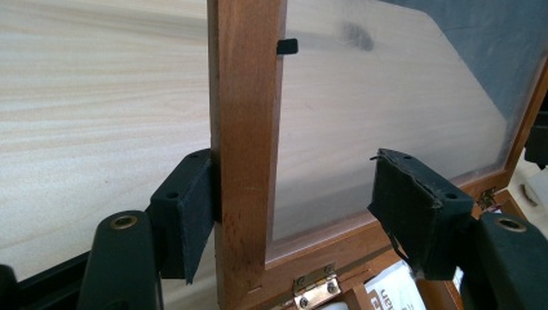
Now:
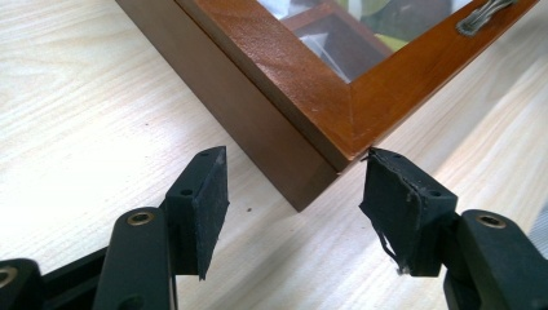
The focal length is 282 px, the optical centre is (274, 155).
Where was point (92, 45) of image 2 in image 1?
out of view
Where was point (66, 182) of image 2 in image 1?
out of view
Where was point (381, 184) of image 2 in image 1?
on the gripper
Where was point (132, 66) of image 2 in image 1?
out of view
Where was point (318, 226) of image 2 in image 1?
out of view
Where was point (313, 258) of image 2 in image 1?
out of view
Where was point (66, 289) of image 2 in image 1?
on the gripper
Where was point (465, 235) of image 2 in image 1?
on the gripper
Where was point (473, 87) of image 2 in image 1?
out of view
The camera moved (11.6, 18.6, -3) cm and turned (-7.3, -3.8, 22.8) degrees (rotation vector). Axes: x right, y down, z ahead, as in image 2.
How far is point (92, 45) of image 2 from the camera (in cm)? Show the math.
Same point in image 1: out of view, so can't triangulate
Depth ~ 16.3 cm
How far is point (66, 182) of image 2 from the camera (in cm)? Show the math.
Same point in image 1: out of view, so can't triangulate
Depth ~ 12.6 cm
